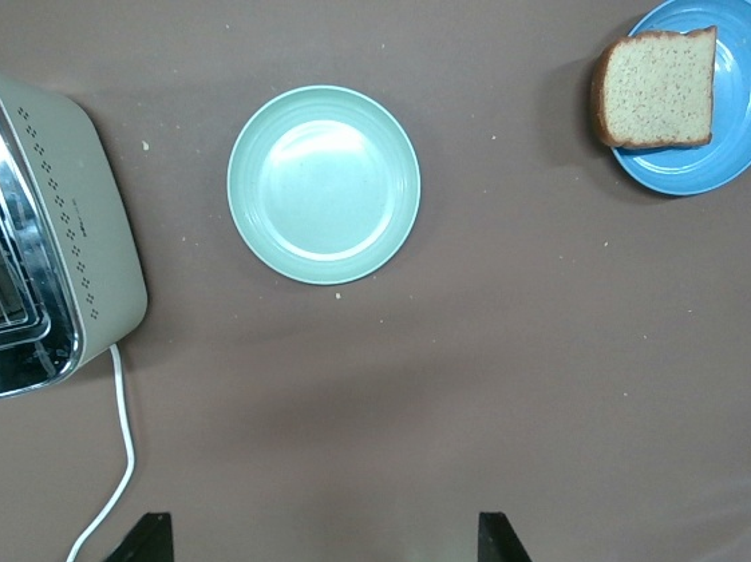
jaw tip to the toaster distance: 341 millimetres
